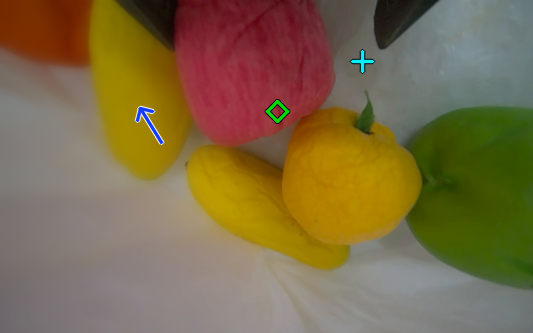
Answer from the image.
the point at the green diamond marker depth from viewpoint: 7.8 cm
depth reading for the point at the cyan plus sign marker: 10.8 cm
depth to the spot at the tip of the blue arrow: 11.3 cm
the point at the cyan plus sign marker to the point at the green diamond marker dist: 6.5 cm
